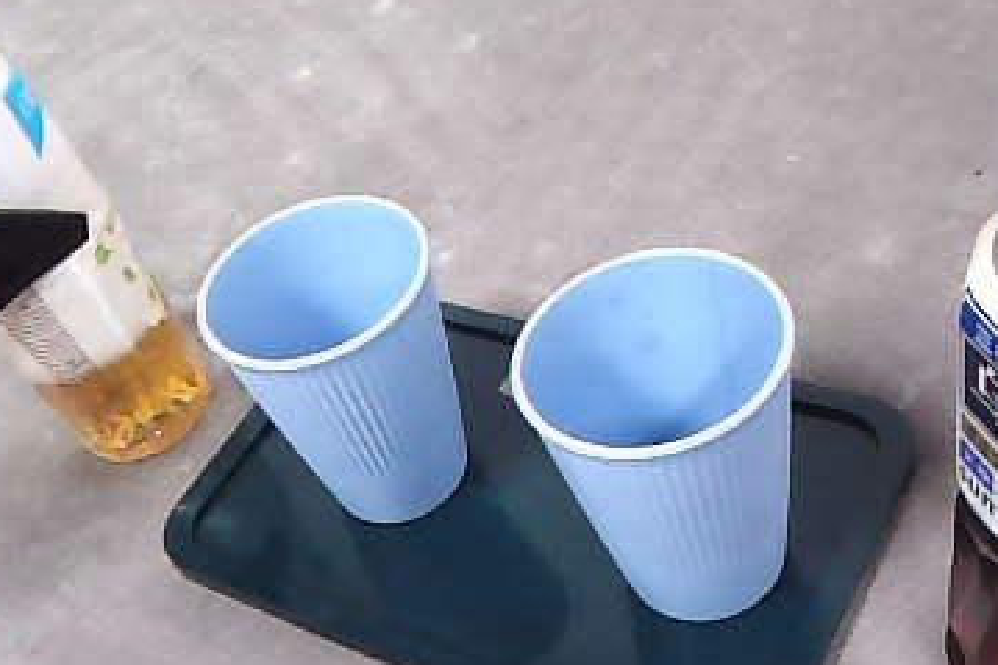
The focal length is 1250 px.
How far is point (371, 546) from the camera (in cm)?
48.3
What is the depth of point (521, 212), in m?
0.590
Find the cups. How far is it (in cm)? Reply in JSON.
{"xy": [337, 357], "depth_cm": 40.8}
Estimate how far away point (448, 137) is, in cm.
64.2
